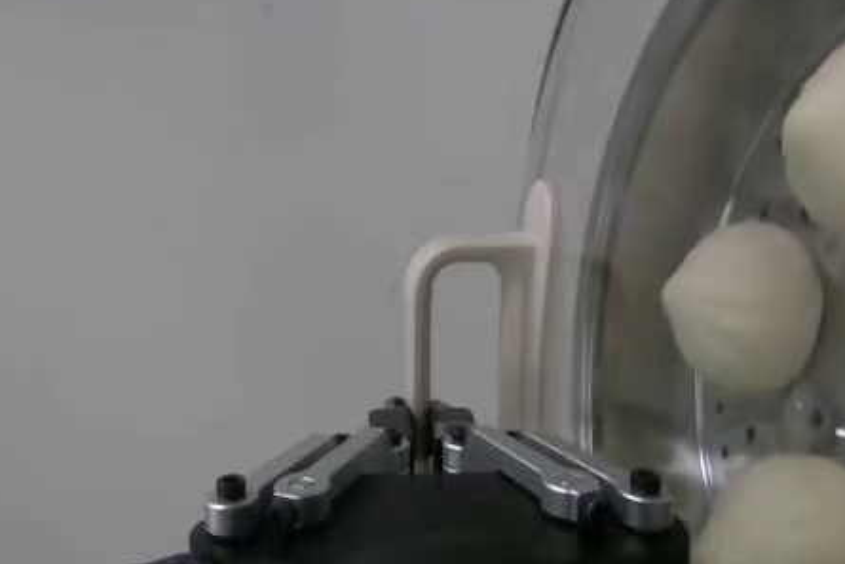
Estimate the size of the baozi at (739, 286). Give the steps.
Actual size ≈ 7.7 cm
Edges: (720, 228), (774, 390)
Size in pixels = √((774 - 720)² + (390 - 228)²) = 171 px
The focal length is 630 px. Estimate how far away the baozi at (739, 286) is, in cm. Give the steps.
Distance from the camera = focal length · actual size / size in pixels = 630 · 7.7 / 171 = 28.4 cm
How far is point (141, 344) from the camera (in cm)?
55.6
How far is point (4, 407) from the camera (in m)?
0.563
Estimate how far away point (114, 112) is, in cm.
52.2
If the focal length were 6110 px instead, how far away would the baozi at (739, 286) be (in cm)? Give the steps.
Distance from the camera = focal length · actual size / size in pixels = 6110 · 7.7 / 171 = 275.1 cm
